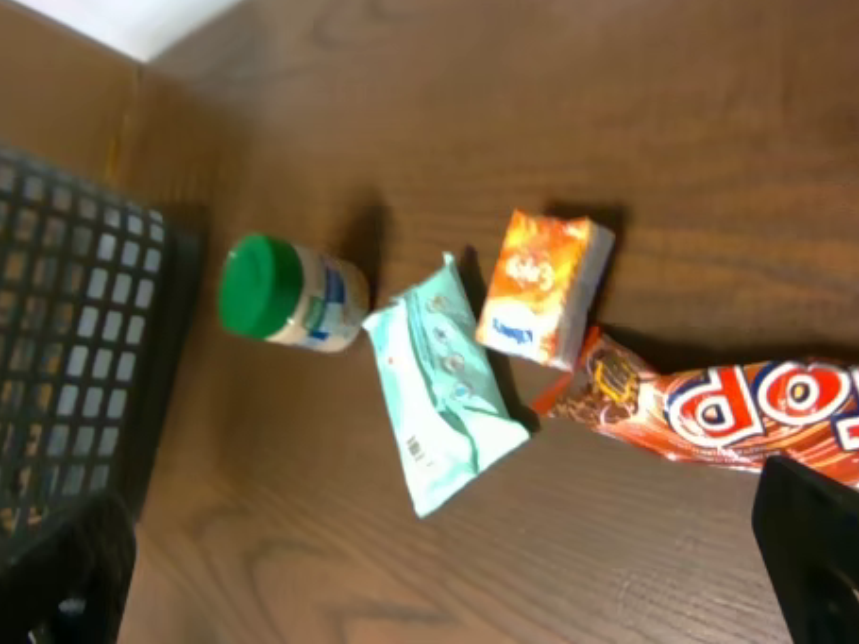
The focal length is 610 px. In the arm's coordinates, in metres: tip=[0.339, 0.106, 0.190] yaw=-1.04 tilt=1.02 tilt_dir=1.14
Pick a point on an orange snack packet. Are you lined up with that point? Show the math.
Orange snack packet: pixel (554, 248)
Spot straight below the gripper: (784, 528)
Error right in the image ≈ -0.070 m
Error up in the image ≈ 0.124 m
Image right, in the arm's axes = (cos(yaw), sin(yaw)) = (cos(-1.04), sin(-1.04)) = (0.506, -0.862)
Image up, in the arm's axes = (-sin(yaw), cos(yaw)) = (0.862, 0.506)
Move = error right · image right + error up · image up = -0.070 · (0.506, -0.862) + 0.124 · (0.862, 0.506) = (0.071, 0.123) m
Goal = tip + move = (0.339, 0.106) + (0.071, 0.123) = (0.410, 0.229) m
Distance to move = √(0.071² + 0.123²) = 0.142 m
Lined up (within 0.02 m)? 0.142 ≥ 0.02, so no
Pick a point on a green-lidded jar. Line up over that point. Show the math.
Green-lidded jar: pixel (293, 291)
Spot straight below the gripper: (784, 528)
Error right in the image ≈ -0.229 m
Error up in the image ≈ 0.132 m
Image right, in the arm's axes = (cos(yaw), sin(yaw)) = (cos(-1.04), sin(-1.04)) = (0.506, -0.862)
Image up, in the arm's axes = (-sin(yaw), cos(yaw)) = (0.862, 0.506)
Move = error right · image right + error up · image up = -0.229 · (0.506, -0.862) + 0.132 · (0.862, 0.506) = (-0.002, 0.264) m
Goal = tip + move = (0.339, 0.106) + (-0.002, 0.264) = (0.337, 0.370) m
Distance to move = √((-0.002)² + 0.264²) = 0.264 m
Already lined up (within 0.02 m)? 0.264 ≥ 0.02, so no
